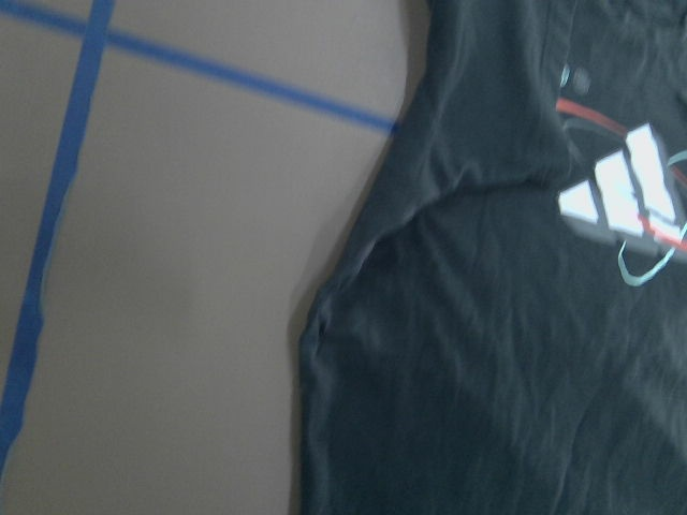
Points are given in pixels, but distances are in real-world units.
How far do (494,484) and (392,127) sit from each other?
8.99 inches

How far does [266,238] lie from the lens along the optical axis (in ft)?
0.869

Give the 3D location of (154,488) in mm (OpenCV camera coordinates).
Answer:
(-87, 105, 229)

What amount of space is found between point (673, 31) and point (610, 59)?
96mm

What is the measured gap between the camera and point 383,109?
0.306 meters

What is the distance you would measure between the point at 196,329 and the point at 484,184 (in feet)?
0.655

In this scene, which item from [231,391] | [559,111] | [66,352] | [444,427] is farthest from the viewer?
[559,111]

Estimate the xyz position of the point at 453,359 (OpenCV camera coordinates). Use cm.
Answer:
(6.5, 5.9, 29.8)

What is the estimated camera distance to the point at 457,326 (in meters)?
0.302

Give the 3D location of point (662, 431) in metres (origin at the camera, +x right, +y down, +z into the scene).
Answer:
(0.237, 0.128, 0.370)

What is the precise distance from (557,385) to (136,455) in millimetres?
260

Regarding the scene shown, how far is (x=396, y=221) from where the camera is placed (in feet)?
0.961

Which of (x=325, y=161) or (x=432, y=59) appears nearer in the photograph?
(x=325, y=161)

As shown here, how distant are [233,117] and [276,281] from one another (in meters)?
0.090

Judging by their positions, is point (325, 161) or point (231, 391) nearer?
point (231, 391)

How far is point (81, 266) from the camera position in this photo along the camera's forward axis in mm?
226

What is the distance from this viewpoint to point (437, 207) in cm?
30.8

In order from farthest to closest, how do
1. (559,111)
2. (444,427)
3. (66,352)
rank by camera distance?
(559,111), (444,427), (66,352)

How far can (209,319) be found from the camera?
0.248m

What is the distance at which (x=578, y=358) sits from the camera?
34.3 cm

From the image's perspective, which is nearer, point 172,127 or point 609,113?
point 172,127

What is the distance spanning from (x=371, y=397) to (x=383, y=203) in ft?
0.363

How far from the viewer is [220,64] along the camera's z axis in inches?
10.42
